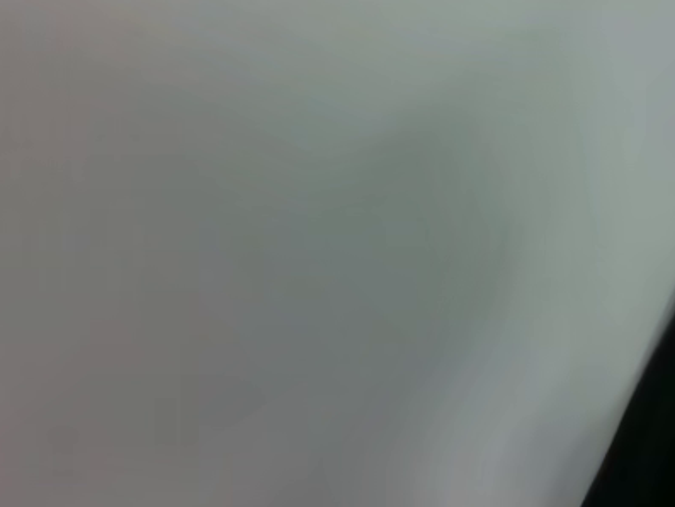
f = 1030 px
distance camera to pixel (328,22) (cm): 11
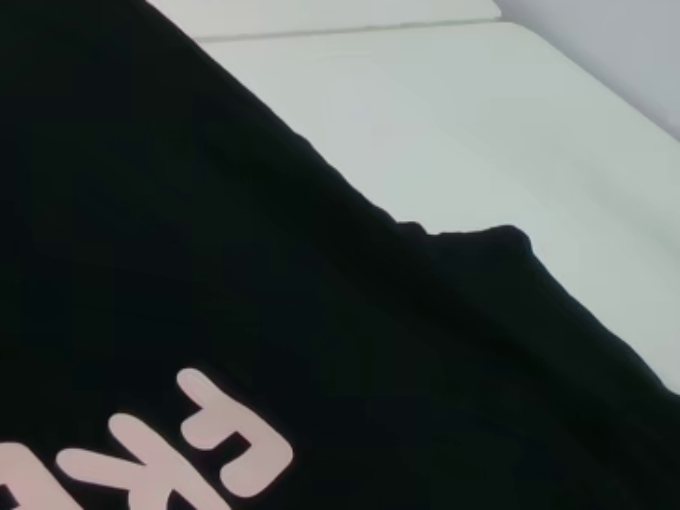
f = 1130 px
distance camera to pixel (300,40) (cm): 64
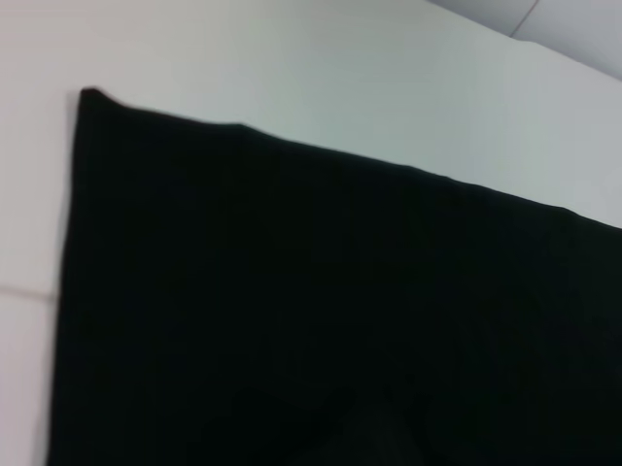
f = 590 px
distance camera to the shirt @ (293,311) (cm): 33
